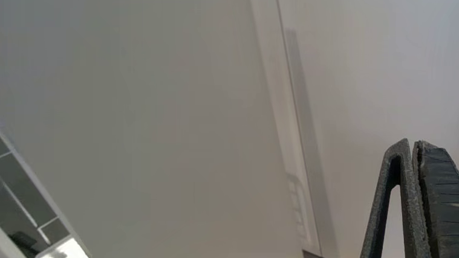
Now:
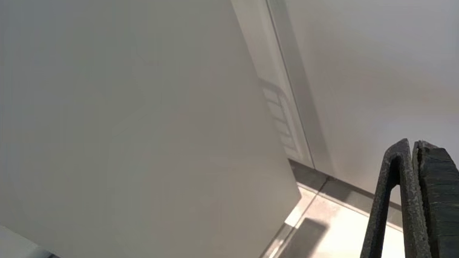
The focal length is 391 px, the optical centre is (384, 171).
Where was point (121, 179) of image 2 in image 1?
[174, 229]
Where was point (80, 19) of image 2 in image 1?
[177, 106]
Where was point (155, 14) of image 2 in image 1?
[221, 108]
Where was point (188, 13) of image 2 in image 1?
[242, 110]
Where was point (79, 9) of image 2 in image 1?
[178, 99]
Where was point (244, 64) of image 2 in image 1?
[275, 152]
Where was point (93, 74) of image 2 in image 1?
[175, 143]
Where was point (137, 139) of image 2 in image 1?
[191, 198]
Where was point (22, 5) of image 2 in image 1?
[148, 94]
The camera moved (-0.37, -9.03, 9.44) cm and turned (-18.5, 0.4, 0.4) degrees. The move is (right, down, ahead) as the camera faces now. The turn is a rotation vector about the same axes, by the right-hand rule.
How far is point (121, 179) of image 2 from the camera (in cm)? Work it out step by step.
Same point in image 1: (174, 229)
Lens distortion: small
With the camera's turn undone = (174, 229) rotated by (18.5, -0.4, -0.4) degrees = (170, 103)
Parallax in y = 103 - 179 = -76 px
Pixels from centre = 103 - 171 = -68 px
Depth = (focal length · move down - pixels from centre · move ahead) / parallax = (391 · (-9.03) - (-68) · 9.44) / (-76) = (-3530.73 - (-641.92)) / (-76) = -2888.81 / (-76) = 38.0 cm
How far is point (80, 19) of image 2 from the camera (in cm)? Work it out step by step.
Same point in image 1: (177, 106)
Lens distortion: too large to triangulate
Depth ≈ 29.9 cm
